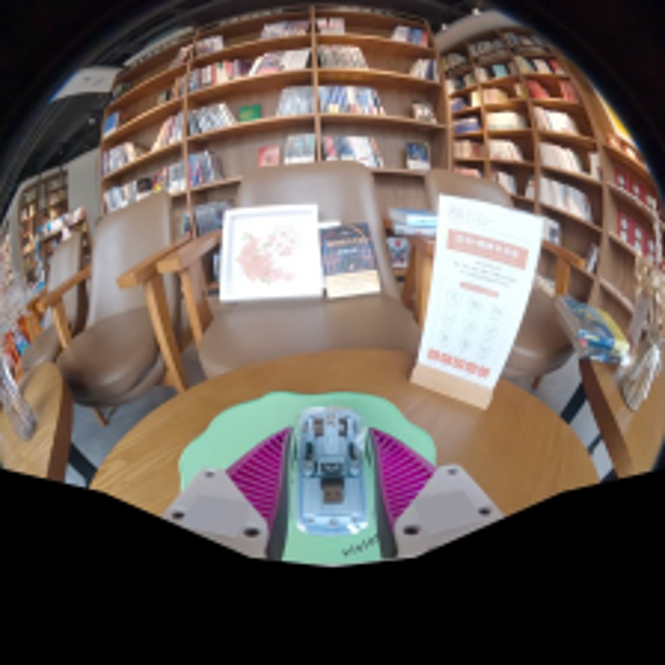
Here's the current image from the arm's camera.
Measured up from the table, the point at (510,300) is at 13 centimetres.
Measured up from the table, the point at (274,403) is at 0 centimetres.
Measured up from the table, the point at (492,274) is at 15 centimetres.
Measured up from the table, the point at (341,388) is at 0 centimetres.
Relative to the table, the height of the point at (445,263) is 15 centimetres.
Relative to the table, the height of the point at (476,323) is 10 centimetres.
